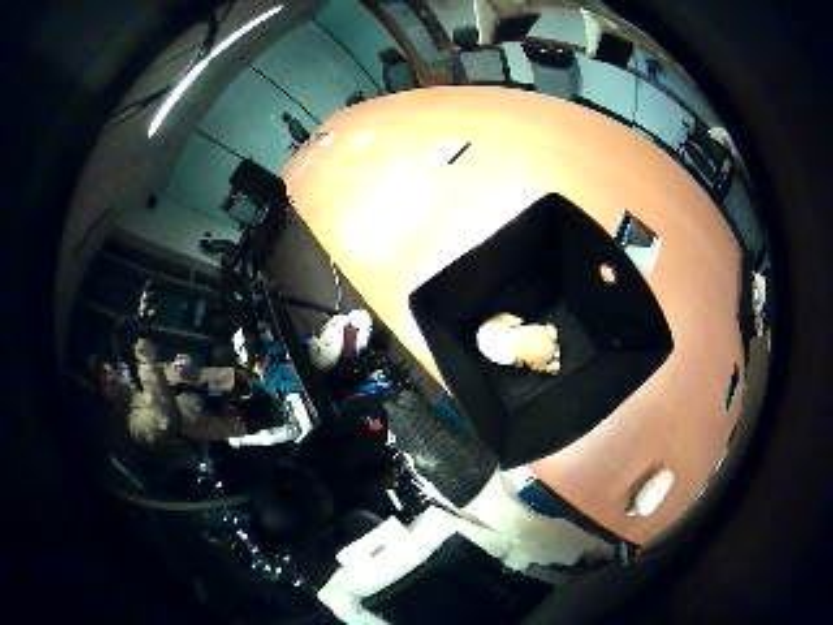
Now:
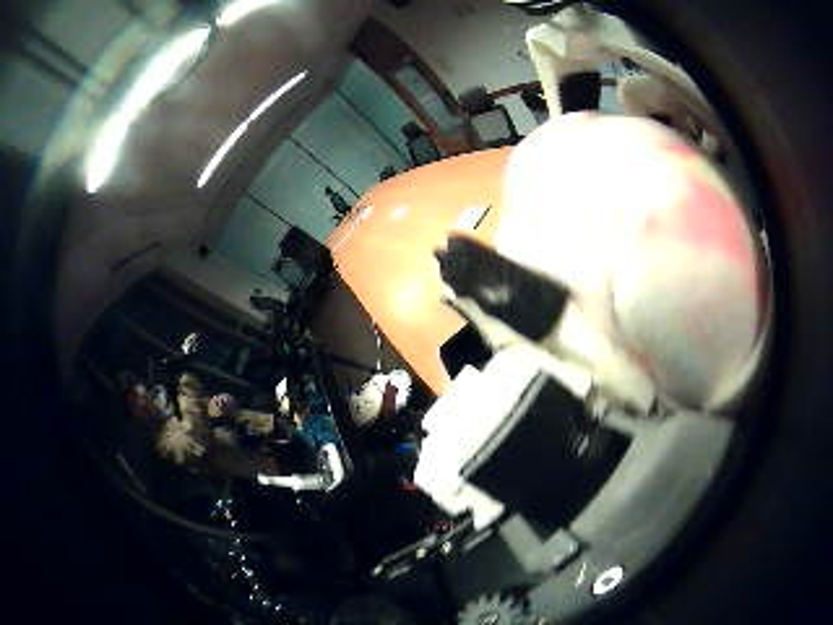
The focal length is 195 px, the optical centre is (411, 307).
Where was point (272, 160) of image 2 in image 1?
[228, 92]
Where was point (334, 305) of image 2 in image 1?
[288, 241]
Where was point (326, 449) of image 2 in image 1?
[290, 399]
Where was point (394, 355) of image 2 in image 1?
[354, 294]
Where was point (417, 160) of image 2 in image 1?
[391, 87]
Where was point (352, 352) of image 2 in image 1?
[308, 292]
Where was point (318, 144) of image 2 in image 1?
[281, 70]
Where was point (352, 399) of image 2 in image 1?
[311, 342]
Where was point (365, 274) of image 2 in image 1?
[322, 207]
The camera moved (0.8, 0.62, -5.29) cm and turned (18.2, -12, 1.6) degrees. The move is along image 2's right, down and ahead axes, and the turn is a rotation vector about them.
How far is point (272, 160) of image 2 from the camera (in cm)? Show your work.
Same point in image 1: (228, 92)
Lens distortion: too large to triangulate
Depth by eye ≈ 345.8 cm
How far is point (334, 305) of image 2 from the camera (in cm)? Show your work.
Same point in image 1: (288, 241)
Lens distortion: too large to triangulate
Depth by eye ≈ 364.6 cm
